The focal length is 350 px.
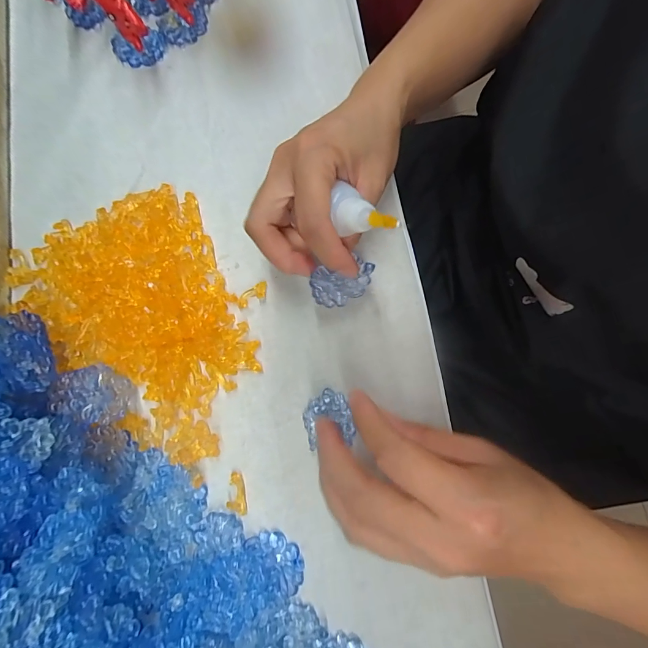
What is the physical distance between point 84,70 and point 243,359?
0.825 ft

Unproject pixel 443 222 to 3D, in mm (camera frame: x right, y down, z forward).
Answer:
(114, -96, 334)

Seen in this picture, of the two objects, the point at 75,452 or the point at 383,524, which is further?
the point at 75,452

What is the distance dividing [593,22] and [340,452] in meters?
0.257

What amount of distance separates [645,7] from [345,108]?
5.69 inches

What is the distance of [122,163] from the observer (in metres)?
0.253

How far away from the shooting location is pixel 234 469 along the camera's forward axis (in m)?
0.215

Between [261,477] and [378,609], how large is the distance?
4.00 inches

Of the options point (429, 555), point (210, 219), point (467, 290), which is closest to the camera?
point (429, 555)

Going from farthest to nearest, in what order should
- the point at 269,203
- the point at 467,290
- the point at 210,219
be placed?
the point at 467,290, the point at 210,219, the point at 269,203

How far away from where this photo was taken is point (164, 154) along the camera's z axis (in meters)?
0.250

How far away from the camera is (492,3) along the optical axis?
22.2 cm

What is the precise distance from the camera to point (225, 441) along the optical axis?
0.218 meters

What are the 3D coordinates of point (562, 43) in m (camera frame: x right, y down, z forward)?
(0.135, -0.158, 0.198)

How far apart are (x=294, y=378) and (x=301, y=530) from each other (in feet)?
0.294

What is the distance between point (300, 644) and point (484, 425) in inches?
8.50

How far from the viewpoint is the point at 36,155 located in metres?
0.252

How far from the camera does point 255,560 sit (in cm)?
20.0

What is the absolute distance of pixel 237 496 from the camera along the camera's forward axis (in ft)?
0.688

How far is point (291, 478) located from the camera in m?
0.212

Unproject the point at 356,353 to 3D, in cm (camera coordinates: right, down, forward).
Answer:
(2.1, 1.9, 22.5)

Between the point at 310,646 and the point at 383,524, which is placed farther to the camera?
the point at 310,646

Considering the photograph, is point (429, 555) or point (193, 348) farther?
point (193, 348)
